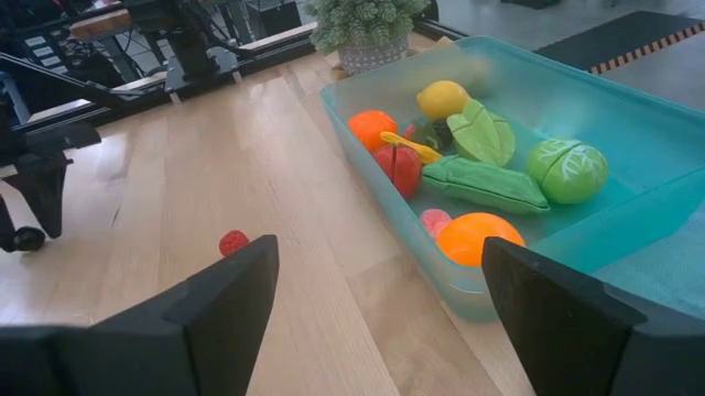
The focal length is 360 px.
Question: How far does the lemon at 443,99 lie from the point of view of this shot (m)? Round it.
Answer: 0.36 meters.

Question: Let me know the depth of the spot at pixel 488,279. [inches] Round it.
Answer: 4 inches.

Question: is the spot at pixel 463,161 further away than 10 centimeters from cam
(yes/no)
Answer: Yes.

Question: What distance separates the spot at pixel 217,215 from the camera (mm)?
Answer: 348 millimeters.

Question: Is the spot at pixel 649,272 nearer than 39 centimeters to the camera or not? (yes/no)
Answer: Yes.

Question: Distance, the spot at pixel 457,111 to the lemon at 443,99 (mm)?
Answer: 19 millimeters.

